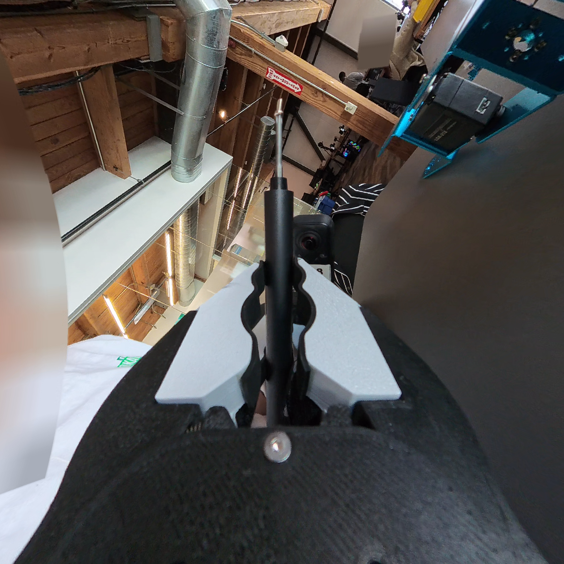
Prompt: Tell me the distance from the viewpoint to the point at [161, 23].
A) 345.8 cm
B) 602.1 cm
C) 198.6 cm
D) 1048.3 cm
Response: C)

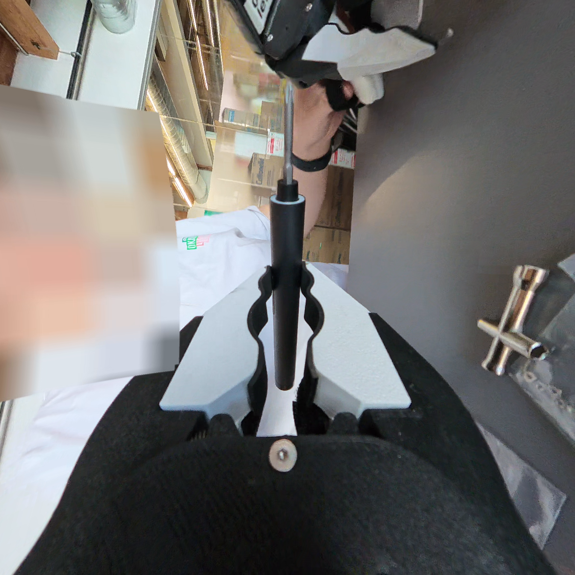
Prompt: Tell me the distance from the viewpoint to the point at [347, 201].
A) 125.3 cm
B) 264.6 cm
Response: B)

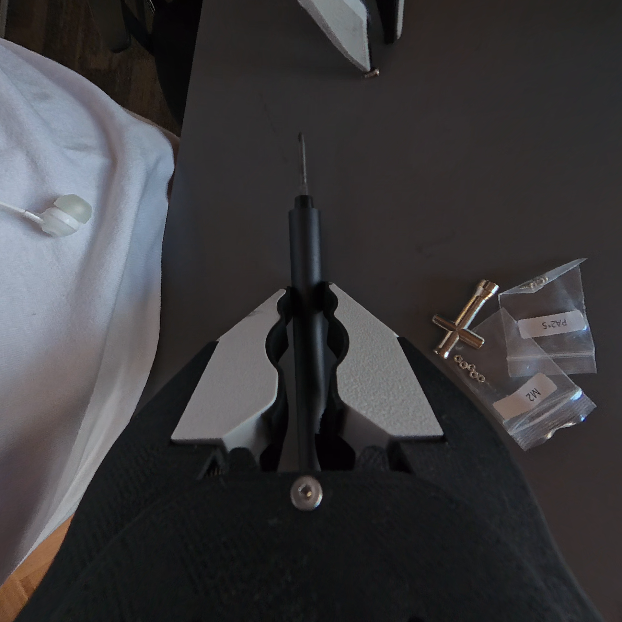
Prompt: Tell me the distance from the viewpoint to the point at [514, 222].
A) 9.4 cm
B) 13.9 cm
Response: B)

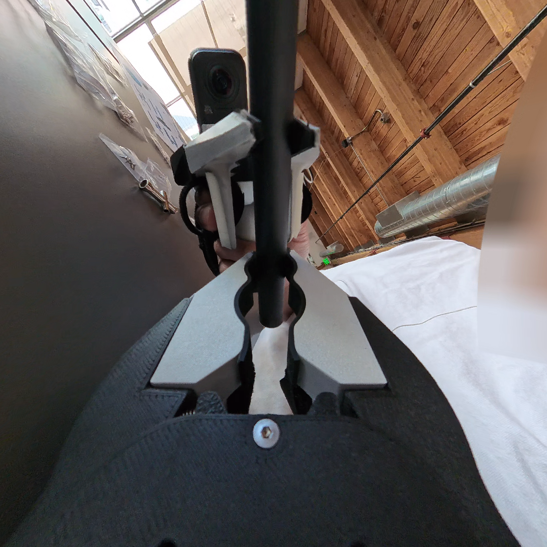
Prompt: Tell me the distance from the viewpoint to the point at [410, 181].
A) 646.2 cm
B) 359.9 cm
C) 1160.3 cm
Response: B)

